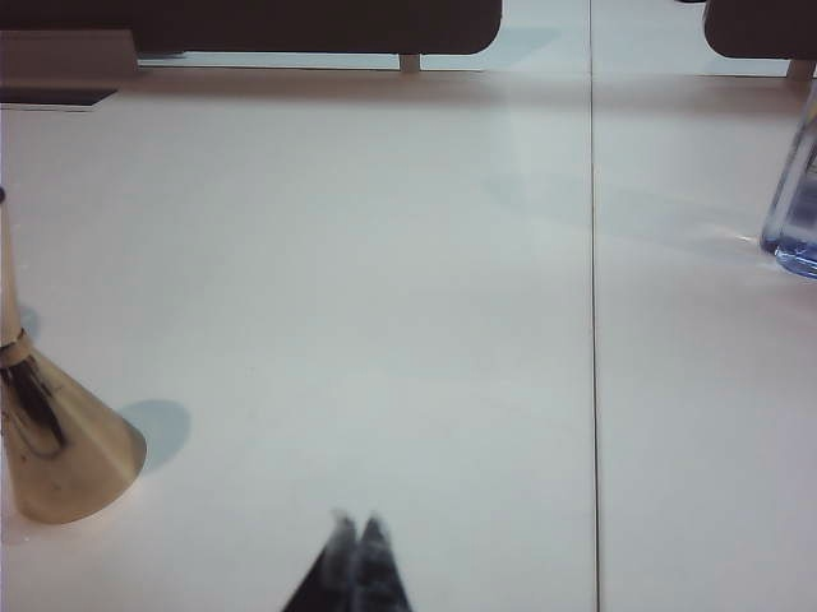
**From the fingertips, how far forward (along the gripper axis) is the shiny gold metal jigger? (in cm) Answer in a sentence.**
Projected onto the approach axis, the distance from the fingertips to the shiny gold metal jigger comes to 9.7 cm.

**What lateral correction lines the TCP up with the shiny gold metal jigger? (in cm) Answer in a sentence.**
The off-center distance of the shiny gold metal jigger from the gripper centerline is 12.6 cm to the left.

